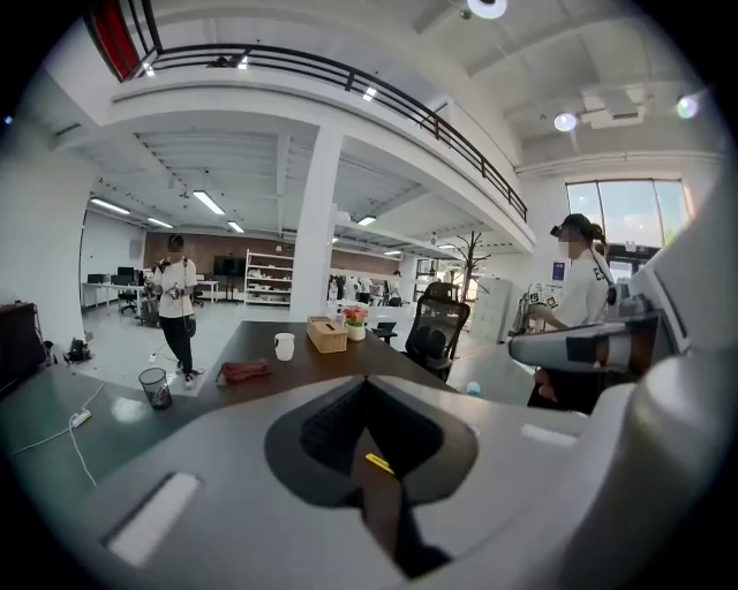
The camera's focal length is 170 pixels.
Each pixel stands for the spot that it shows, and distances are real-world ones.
The spot at (x=442, y=218) and the spot at (x=385, y=164) sit about 2.2 metres from each other.
Seen from the camera, the spot at (x=442, y=218) lies further off than the spot at (x=399, y=156) by about 1.9 metres.
A straight line from the spot at (x=399, y=156) to the spot at (x=447, y=333) would be 1.6 metres long.
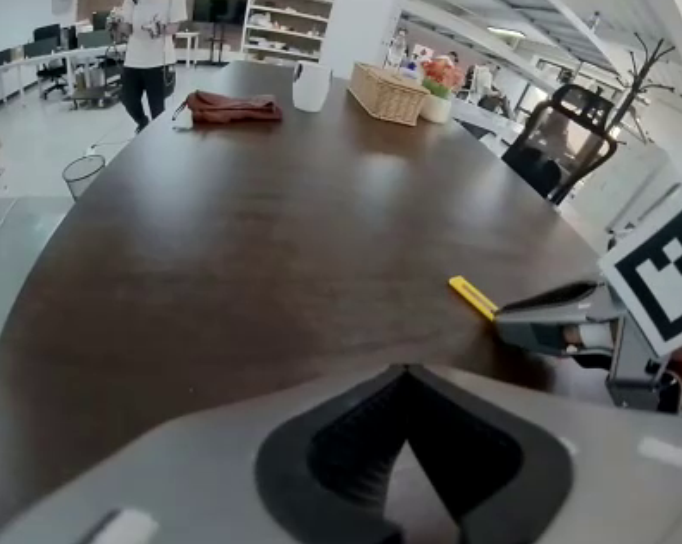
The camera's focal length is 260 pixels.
The spot at (x=626, y=190) and the spot at (x=564, y=129) sit about 4.0 metres from each other.
Seen from the camera, the spot at (x=626, y=190) lies further off than the spot at (x=610, y=291) by about 2.4 metres.
A straight line from the spot at (x=631, y=315) to the spot at (x=421, y=142) would be 0.5 metres long.
